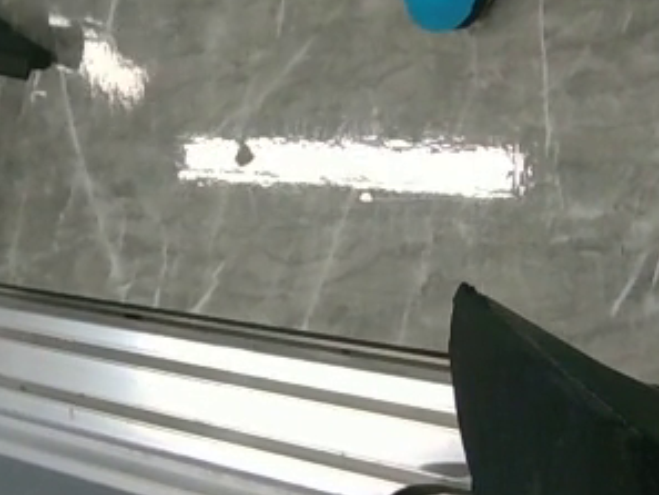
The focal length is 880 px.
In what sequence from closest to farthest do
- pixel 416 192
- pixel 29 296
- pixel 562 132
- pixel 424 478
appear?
pixel 562 132, pixel 416 192, pixel 424 478, pixel 29 296

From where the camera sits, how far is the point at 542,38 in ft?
0.94

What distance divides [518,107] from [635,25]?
44mm

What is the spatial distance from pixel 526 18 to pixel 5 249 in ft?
0.90

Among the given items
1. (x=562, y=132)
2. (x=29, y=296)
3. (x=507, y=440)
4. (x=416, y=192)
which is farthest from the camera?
(x=29, y=296)

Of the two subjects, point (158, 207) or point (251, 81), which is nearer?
point (251, 81)

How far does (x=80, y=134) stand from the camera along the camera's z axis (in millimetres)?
380

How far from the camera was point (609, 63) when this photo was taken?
281mm

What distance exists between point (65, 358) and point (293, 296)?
0.14m

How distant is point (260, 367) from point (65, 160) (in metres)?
0.13

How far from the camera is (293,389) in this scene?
371 mm

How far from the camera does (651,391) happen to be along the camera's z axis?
0.346 feet

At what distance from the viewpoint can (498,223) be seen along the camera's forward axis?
312 millimetres

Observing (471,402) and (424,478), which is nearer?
(471,402)

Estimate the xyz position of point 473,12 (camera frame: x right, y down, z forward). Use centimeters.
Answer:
(4.5, -7.4, 27.6)

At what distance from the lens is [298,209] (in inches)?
13.55

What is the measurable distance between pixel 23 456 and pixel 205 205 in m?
0.20

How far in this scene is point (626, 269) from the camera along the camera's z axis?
0.30m

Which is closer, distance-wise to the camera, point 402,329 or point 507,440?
point 507,440

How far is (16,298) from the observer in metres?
0.43

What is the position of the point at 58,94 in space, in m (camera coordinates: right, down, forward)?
(-0.122, -0.069, 0.378)

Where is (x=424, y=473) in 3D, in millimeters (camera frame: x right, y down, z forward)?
(37, 89, 355)

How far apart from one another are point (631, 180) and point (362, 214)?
3.72 inches
